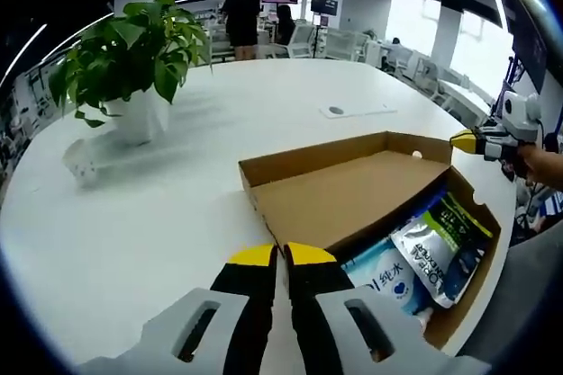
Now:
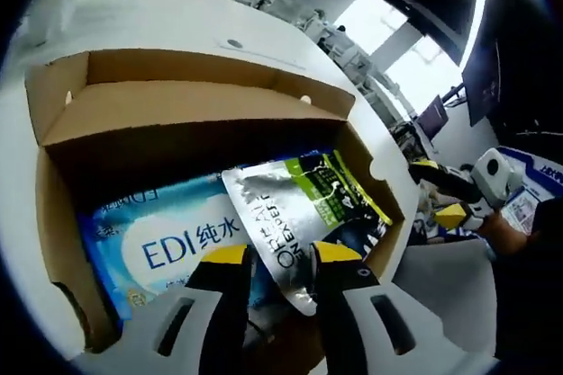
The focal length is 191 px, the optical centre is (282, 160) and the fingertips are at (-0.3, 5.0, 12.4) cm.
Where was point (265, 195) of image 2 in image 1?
[416, 243]
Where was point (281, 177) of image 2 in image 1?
[422, 228]
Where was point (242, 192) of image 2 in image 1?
[406, 245]
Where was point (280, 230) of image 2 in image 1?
[428, 261]
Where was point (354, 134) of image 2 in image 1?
[458, 174]
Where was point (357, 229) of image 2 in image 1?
[470, 248]
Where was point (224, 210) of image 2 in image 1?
[393, 259]
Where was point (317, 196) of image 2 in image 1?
[444, 233]
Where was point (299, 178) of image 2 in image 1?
[431, 224]
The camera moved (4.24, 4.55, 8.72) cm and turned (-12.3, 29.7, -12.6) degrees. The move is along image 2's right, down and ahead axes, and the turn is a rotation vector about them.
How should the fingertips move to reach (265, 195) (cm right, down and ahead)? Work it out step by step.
Match in image 1: (416, 243)
Lens distortion: too large to triangulate
Estimated depth: about 14.1 cm
Right of the camera = (x - centre x) * depth / focal length = (265 - 282) * 14.1 / 191 = -1.3 cm
Down from the camera = (y - centre y) * depth / focal length = (195 - 160) * 14.1 / 191 = 2.6 cm
From the fingertips = (right, down, depth) - fingertips = (-1.3, 2.6, 14.1) - (-0.3, 5.0, 12.4) = (-1.0, -2.4, 1.7) cm
Would closing now pinch that exact spot? no
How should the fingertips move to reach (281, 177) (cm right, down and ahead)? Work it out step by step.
Match in image 1: (422, 228)
Lens distortion: too large to triangulate
Estimated depth: about 16.2 cm
Right of the camera = (x - centre x) * depth / focal length = (281 - 282) * 16.2 / 191 = -0.1 cm
Down from the camera = (y - centre y) * depth / focal length = (177 - 160) * 16.2 / 191 = 1.4 cm
From the fingertips = (right, down, depth) - fingertips = (-0.1, 1.4, 16.2) - (-0.3, 5.0, 12.4) = (0.2, -3.6, 3.8) cm
Would closing now pinch that exact spot? no
